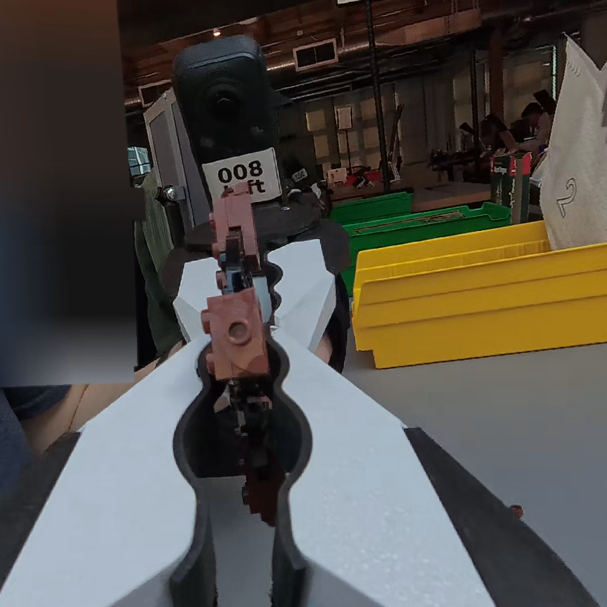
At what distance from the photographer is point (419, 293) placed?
53.3cm

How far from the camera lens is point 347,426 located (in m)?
0.09

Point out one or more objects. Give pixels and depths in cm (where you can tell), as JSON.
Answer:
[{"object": "white paper bag", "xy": [596, 175], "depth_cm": 56.6}, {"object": "yellow bin", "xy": [510, 293], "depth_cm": 52.9}, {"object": "small brown stud", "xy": [516, 510]}]

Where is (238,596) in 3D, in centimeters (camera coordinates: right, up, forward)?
(-3.7, -16.5, 26.1)

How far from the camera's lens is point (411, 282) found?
1.737 feet

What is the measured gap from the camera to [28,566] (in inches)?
2.44

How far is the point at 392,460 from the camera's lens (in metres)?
0.09

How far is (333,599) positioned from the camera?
0.06 m

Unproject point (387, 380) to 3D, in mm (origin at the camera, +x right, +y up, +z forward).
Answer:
(84, -86, 534)

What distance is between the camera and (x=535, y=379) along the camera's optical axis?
0.48 m

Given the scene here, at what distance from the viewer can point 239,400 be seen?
112 millimetres
